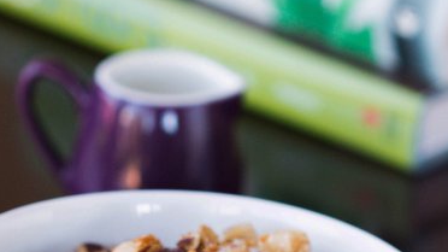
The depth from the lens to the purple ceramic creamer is 0.810m.
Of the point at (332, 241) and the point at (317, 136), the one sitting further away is the point at (317, 136).
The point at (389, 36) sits 0.932m from the camera.
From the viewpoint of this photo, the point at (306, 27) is 0.975m away.
